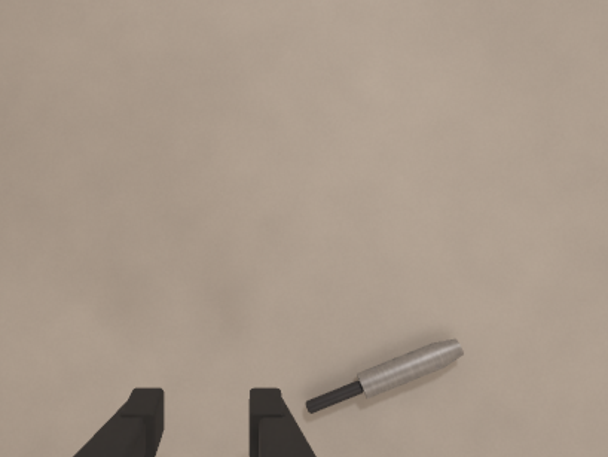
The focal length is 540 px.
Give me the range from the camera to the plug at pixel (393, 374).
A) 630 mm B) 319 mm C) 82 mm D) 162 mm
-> D) 162 mm
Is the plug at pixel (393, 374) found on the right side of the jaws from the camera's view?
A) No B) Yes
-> B) Yes
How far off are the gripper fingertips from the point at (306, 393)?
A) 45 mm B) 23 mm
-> A) 45 mm
